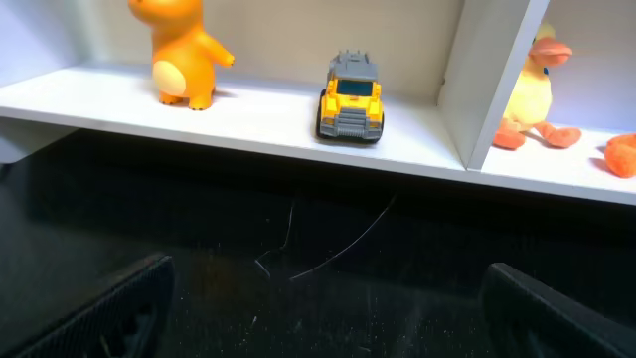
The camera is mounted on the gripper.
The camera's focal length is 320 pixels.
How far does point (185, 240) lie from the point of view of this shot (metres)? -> About 0.320 m.
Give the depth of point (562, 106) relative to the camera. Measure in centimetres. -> About 39.0 cm.
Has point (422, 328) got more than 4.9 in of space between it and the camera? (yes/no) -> Yes.
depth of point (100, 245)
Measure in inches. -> About 12.1 in.
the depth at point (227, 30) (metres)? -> About 0.447 m.
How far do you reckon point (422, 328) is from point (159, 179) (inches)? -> About 13.3 in.
